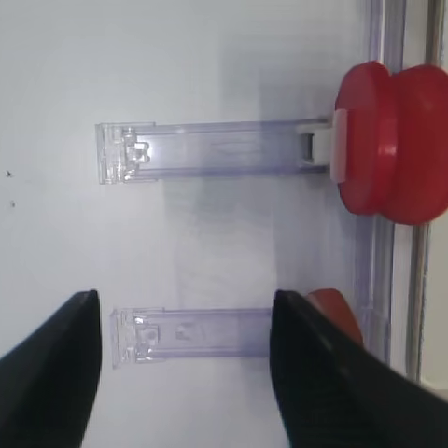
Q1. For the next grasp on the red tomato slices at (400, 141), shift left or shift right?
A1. For the red tomato slices at (400, 141), it's right.

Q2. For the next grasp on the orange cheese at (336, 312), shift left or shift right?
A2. For the orange cheese at (336, 312), it's right.

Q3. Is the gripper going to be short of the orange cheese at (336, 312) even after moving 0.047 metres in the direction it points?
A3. Yep.

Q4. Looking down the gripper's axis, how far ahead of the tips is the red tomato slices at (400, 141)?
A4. Close to 0.112 metres.

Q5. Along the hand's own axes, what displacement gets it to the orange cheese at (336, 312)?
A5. It's 0.081 metres to the right, 0.072 metres down and 0.101 metres forward.

